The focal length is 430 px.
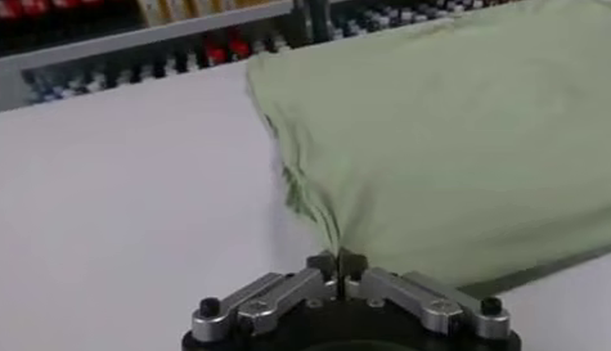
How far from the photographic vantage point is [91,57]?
4.652 ft

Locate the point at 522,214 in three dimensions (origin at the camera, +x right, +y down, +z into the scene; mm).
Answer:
(142, 25, 276)

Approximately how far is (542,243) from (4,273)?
0.368m

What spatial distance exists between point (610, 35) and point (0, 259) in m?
0.660

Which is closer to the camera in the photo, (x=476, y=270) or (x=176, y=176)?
(x=476, y=270)

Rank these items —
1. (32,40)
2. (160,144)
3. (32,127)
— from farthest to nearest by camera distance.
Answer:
1. (32,40)
2. (32,127)
3. (160,144)

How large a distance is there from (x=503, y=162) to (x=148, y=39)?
113.3 cm

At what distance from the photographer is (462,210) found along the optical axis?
287mm

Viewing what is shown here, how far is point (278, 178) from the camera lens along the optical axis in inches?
14.21

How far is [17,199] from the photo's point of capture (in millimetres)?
388

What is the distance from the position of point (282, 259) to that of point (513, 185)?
171 mm

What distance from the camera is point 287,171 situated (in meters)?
0.359

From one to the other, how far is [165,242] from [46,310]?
0.083 meters

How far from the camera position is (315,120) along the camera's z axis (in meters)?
0.420

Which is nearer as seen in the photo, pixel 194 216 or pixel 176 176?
pixel 194 216

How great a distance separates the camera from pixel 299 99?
0.465 meters

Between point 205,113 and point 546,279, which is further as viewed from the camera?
point 205,113

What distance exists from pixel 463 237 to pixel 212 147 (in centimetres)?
25.3

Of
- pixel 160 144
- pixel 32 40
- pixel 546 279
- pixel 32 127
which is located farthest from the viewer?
pixel 32 40

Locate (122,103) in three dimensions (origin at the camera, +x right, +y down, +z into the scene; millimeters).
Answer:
(-235, -93, 545)

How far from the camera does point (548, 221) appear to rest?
269mm

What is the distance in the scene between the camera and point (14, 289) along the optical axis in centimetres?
29.5

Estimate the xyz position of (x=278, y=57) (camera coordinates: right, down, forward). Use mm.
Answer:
(-38, -165, 587)
